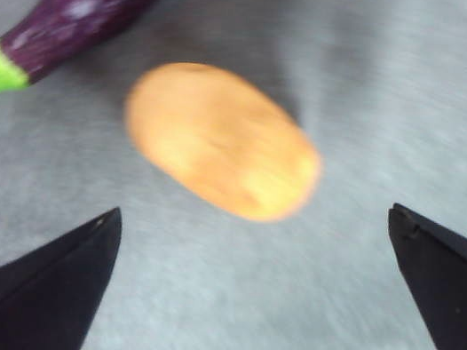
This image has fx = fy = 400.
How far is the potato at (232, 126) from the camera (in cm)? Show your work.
Physical span ≈ 5.3 cm
Endpoints: (188, 187), (259, 90)
Apparent span = √((259 - 188)² + (187 - 90)²) = 120 px
Depth = focal length × physical span / apparent span = 400 × 5.3 / 120 = 17.7 cm
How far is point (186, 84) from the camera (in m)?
0.168
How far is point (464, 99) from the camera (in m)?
0.281
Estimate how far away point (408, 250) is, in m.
0.119
